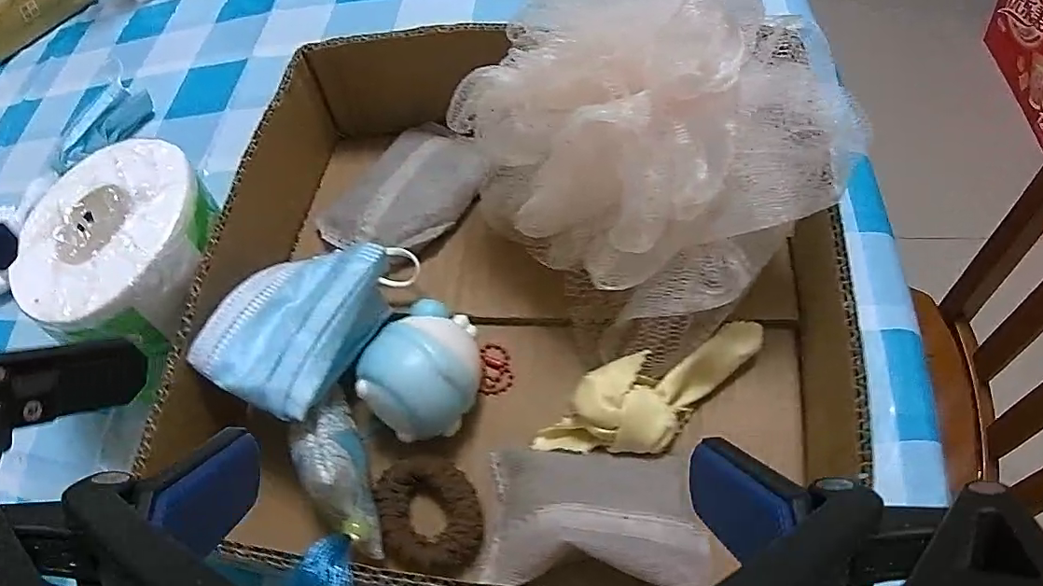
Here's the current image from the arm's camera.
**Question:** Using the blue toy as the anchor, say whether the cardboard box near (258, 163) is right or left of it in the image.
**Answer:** Left.

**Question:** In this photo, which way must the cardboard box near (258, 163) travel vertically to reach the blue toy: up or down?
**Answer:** Down.

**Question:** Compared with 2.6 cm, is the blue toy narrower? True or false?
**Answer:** False.

